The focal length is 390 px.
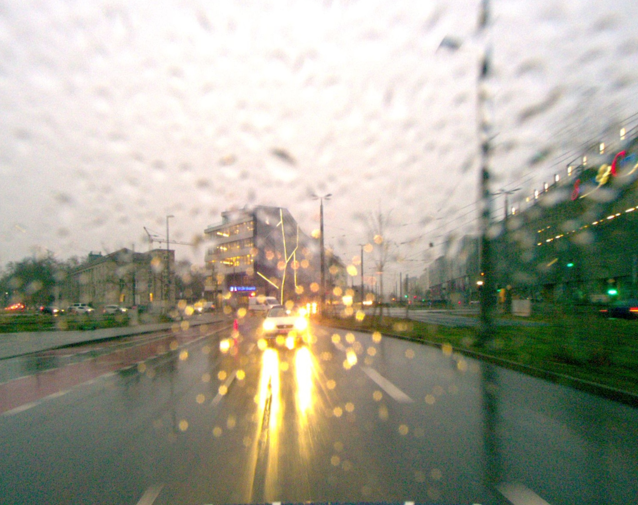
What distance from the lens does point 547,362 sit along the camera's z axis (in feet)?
31.8

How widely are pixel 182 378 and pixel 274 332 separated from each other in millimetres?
6460

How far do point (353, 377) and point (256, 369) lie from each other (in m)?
2.63

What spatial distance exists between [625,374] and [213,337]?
612 inches

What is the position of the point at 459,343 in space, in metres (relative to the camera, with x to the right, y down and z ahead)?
(4.69, 3.14, 13.69)

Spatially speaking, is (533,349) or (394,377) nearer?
(394,377)

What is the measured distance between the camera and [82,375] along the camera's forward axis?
29.5ft

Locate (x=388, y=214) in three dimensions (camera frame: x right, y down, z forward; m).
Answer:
(3.27, -1.76, 20.38)

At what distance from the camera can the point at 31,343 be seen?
1521 cm

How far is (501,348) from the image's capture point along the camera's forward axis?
12519 millimetres

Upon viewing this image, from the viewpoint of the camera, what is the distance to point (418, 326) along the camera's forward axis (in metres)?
23.3

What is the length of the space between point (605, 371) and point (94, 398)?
9.51 metres

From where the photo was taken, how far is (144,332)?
21.3 m

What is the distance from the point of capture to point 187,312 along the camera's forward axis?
33978 millimetres

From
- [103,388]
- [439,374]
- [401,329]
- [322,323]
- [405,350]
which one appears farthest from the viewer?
[322,323]

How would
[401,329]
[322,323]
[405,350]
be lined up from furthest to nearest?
[322,323]
[401,329]
[405,350]

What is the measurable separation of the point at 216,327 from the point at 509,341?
1811 centimetres

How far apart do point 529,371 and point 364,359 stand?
4106 millimetres

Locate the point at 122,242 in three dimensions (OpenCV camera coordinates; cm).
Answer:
(-1533, -78, 2937)

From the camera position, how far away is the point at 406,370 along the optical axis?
355 inches

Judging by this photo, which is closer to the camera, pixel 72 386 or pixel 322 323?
pixel 72 386

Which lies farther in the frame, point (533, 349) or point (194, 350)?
point (194, 350)

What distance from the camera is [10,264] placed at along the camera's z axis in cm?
2524
